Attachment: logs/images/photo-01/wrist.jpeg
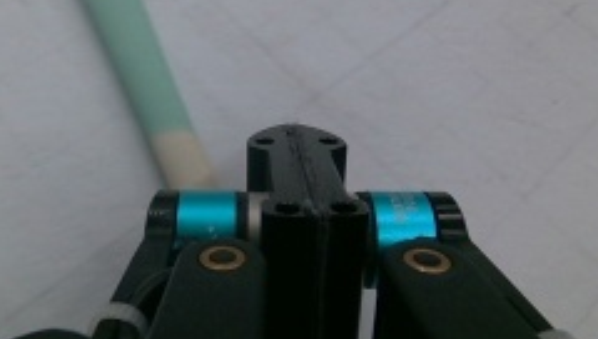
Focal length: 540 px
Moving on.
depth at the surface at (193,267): 6.7 cm
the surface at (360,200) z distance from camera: 8.0 cm
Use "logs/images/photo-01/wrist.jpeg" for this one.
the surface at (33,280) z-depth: 9.9 cm
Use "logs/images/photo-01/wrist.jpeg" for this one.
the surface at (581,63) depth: 15.3 cm
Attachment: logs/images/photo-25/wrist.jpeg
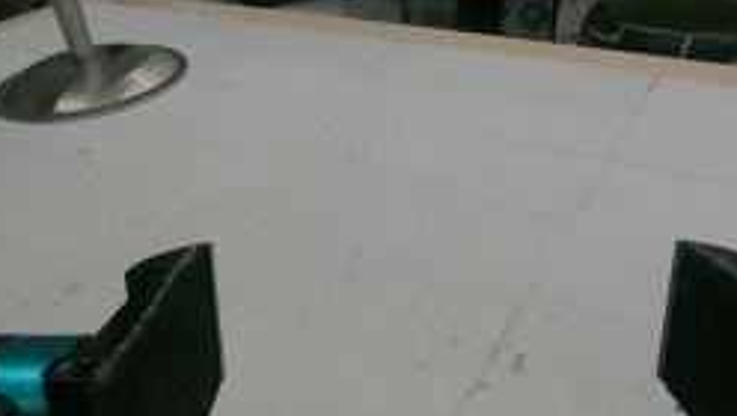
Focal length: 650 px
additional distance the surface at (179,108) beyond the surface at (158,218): 12.0 cm
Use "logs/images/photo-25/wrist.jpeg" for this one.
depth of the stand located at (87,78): 49.0 cm
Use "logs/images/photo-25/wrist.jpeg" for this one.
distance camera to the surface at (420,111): 42.2 cm
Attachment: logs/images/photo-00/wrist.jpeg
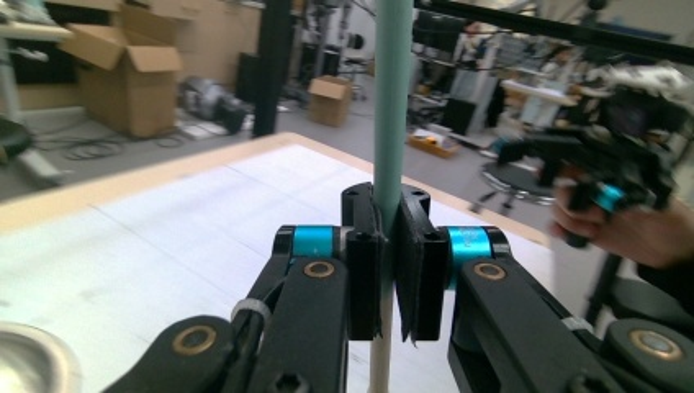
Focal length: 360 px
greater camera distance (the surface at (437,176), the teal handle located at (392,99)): the surface at (437,176)
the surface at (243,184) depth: 53.0 cm
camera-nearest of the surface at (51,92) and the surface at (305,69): the surface at (51,92)
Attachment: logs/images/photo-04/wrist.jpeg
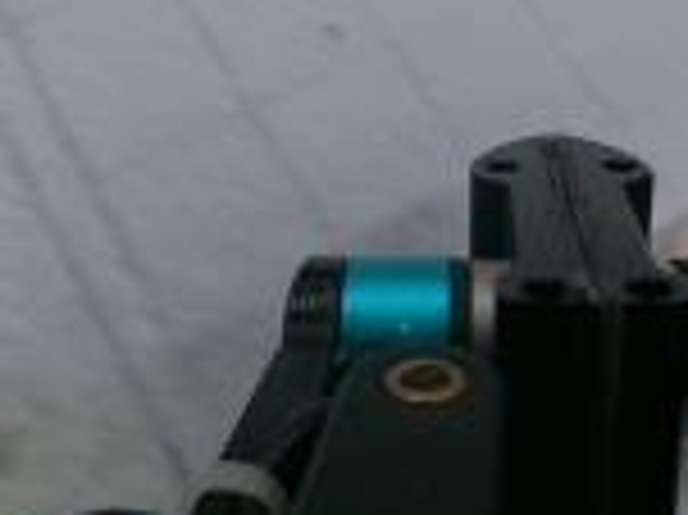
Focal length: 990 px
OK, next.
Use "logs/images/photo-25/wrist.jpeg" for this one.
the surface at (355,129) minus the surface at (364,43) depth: -13.1 cm
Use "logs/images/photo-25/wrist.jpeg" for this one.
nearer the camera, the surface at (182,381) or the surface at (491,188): the surface at (182,381)
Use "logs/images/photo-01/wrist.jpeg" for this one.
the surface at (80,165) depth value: 11.1 cm
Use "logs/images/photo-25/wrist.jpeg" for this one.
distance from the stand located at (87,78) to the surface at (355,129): 22.2 cm
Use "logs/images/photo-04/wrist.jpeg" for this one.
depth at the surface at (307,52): 12.6 cm
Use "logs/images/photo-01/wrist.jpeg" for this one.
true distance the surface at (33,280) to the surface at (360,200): 6.5 cm
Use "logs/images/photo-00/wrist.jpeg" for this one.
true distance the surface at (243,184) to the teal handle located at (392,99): 47.9 cm
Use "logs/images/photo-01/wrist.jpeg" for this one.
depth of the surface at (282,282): 7.8 cm
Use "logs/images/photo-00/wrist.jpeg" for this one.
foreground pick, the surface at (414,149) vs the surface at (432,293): the surface at (432,293)
